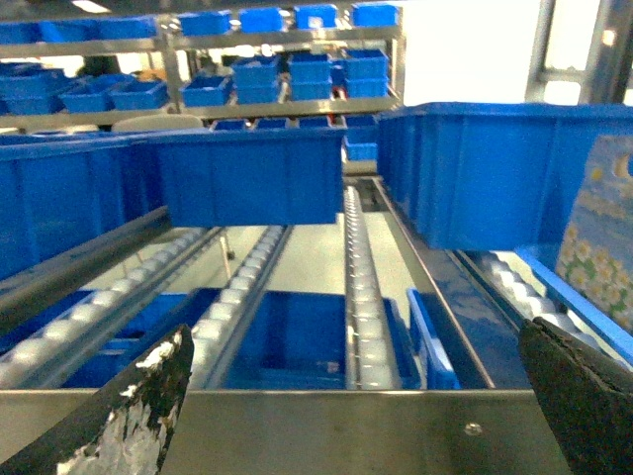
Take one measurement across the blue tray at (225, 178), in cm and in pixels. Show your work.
Real span ≈ 32.4 cm
Endpoints: (163, 180), (340, 175)
Span in pixels = sqrt((340 - 163)^2 + (180 - 175)^2) = 177 px
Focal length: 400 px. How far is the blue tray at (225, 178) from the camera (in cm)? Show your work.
Distance from the camera = focal length * real span / span in pixels = 400 * 32.4 / 177 = 73.2 cm
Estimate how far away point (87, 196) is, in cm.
59.3
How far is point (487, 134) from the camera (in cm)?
43.7
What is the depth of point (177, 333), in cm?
9.5
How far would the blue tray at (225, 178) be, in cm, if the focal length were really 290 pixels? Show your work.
Distance from the camera = focal length * real span / span in pixels = 290 * 32.4 / 177 = 53.1 cm
